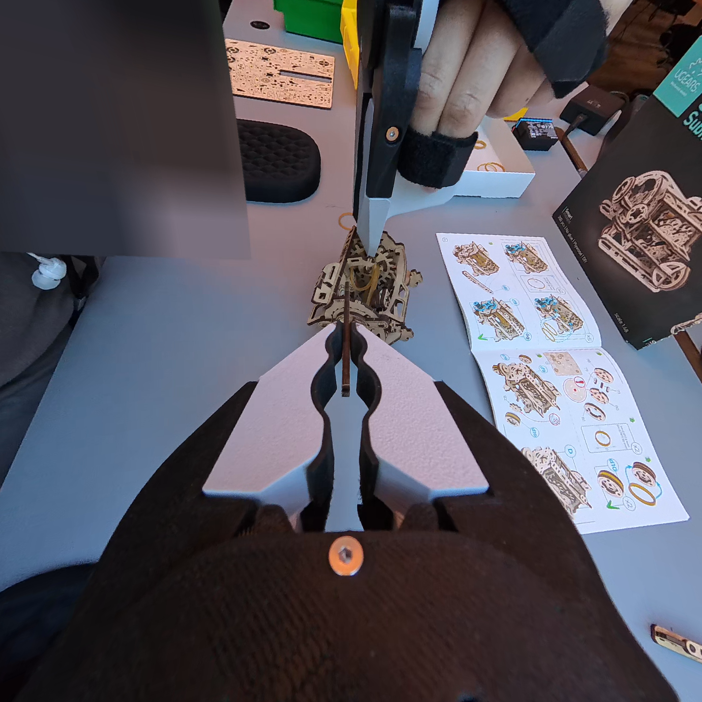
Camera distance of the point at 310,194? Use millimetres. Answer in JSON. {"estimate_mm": 347}
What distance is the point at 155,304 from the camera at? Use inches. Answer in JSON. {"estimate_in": 10}
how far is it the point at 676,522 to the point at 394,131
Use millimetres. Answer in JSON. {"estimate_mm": 344}
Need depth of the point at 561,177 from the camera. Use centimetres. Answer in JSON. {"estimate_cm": 43}
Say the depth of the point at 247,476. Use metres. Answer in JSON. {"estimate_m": 0.07}
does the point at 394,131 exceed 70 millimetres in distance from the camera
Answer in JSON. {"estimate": true}
